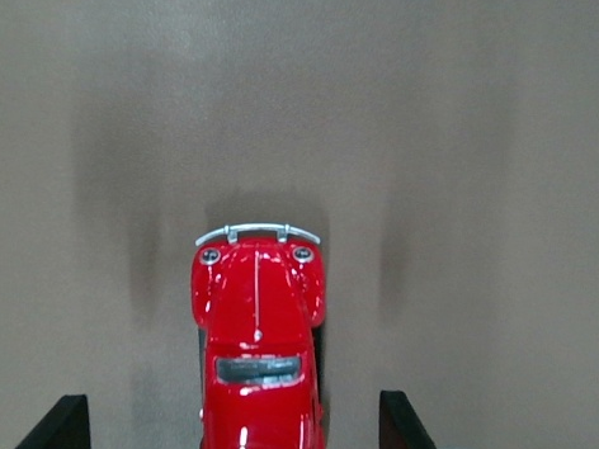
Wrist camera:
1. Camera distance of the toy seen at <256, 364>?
153 millimeters
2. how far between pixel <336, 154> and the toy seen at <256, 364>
78 millimeters
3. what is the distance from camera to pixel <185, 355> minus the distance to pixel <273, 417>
31 millimeters
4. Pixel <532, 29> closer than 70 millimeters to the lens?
no
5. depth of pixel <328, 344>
189 millimeters
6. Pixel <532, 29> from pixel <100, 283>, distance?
180 millimeters
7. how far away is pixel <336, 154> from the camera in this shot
178 millimeters
